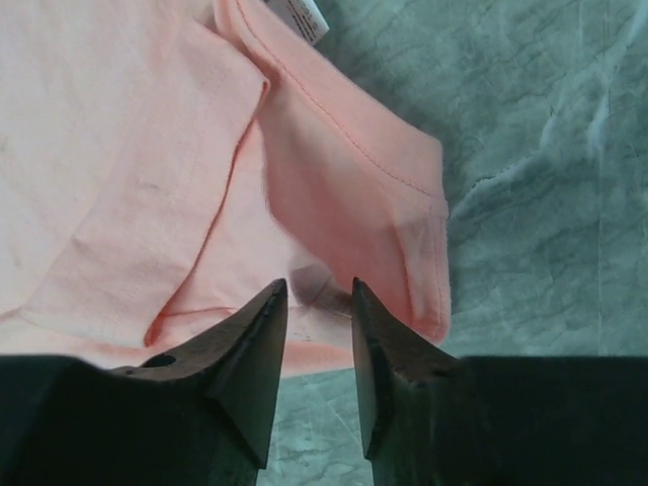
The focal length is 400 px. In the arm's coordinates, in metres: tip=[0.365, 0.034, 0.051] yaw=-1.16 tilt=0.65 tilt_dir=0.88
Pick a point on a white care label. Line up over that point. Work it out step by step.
White care label: pixel (302, 15)
Where the gripper would land: (347, 259)
Offset right in the image: about -0.017 m
Offset up in the image: about 0.100 m
Image right, in the arm's axes = (cos(yaw), sin(yaw)) = (cos(-1.16), sin(-1.16)) = (0.399, -0.917)
Image up, in the arm's axes = (-sin(yaw), cos(yaw)) = (0.917, 0.399)
Move = offset right * image right + offset up * image up = -0.017 * (0.399, -0.917) + 0.100 * (0.917, 0.399) = (0.085, 0.055) m
Target = tip + move = (0.365, 0.034) + (0.085, 0.055) = (0.450, 0.089) m
Distance to move = sqrt(0.085^2 + 0.055^2) = 0.101 m
Lined up before the move (within 0.02 m)? 0.101 >= 0.02, so no
